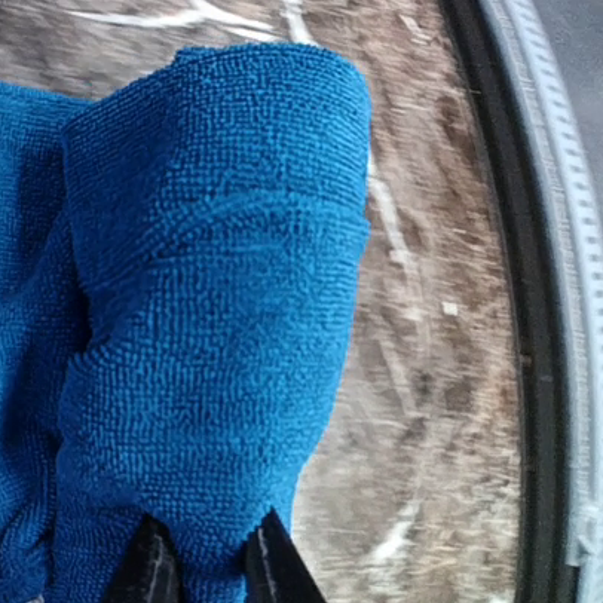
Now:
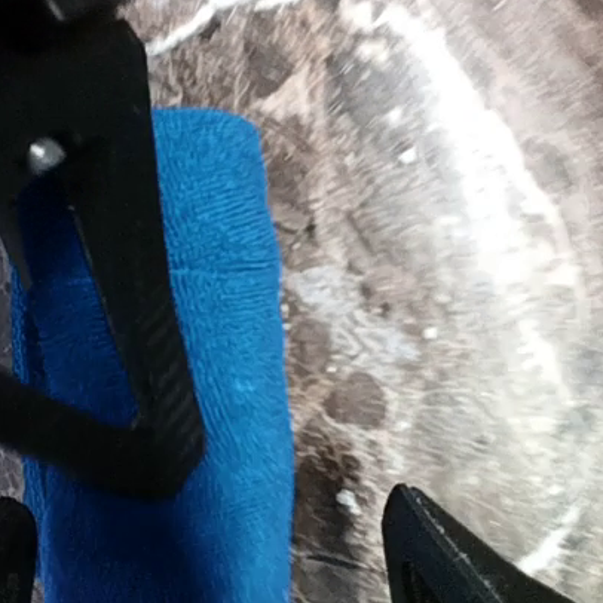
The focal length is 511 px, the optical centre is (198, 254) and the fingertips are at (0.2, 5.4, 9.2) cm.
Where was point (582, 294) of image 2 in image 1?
[424, 331]
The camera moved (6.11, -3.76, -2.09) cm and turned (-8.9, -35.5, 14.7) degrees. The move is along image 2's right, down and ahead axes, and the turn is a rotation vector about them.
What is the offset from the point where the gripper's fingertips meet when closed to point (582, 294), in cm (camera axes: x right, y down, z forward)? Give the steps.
Match in image 1: (424, 331)
Lens distortion: too large to triangulate
Estimated depth: about 11.2 cm
Right of the camera: about 10.5 cm
Down from the camera: about 1.1 cm
From the fingertips = (right, down, depth) - fingertips = (10.5, 1.1, 11.2) - (0.2, 5.4, 9.2) = (10.3, -4.3, 2.0) cm
Between the fingers? no
